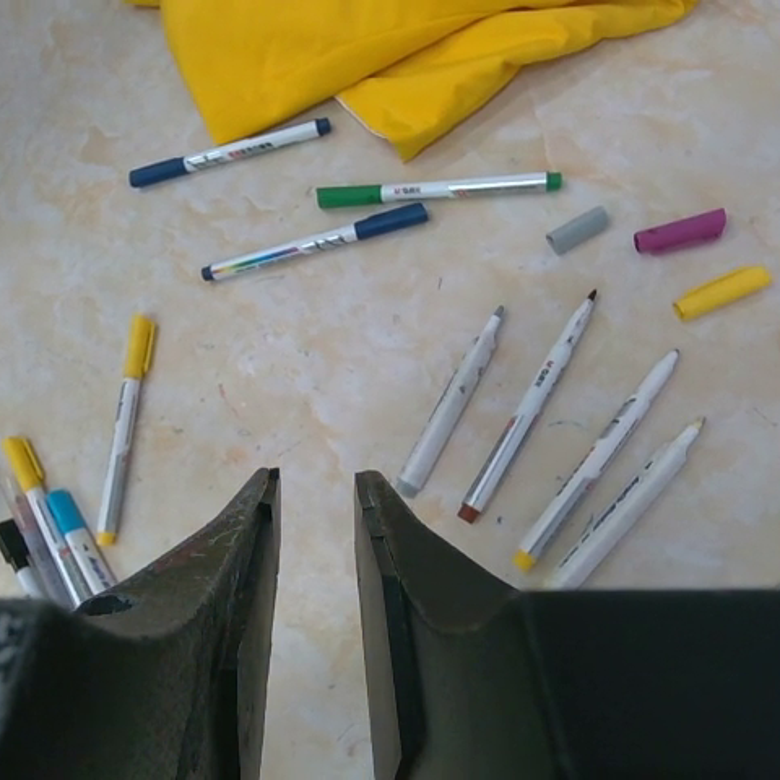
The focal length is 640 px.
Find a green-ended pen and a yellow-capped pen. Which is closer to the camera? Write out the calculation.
Green-ended pen: at (515, 182), depth ≈ 35.0 cm
Yellow-capped pen: at (143, 329), depth ≈ 39.7 cm
Depths: 35.0 < 39.7
Closer to the camera: green-ended pen
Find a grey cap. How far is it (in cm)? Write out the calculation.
Location: (590, 223)
Edges: (551, 245), (607, 215)
Span in the image = √((607 − 551)² + (245 − 215)²) = 64 px
True span ≈ 3.2 cm
Depth = focal length × true span / span in the image = 640 × 3.2 / 64 = 32.0 cm
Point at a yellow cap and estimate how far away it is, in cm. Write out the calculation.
Location: (749, 280)
Edges: (676, 311), (766, 271)
Span in the image = √((766 − 676)² + (311 − 271)²) = 98 px
True span ≈ 4.4 cm
Depth = focal length × true span / span in the image = 640 × 4.4 / 98 = 28.7 cm
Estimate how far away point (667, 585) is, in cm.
28.7
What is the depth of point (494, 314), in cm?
33.6
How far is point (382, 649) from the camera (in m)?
0.092
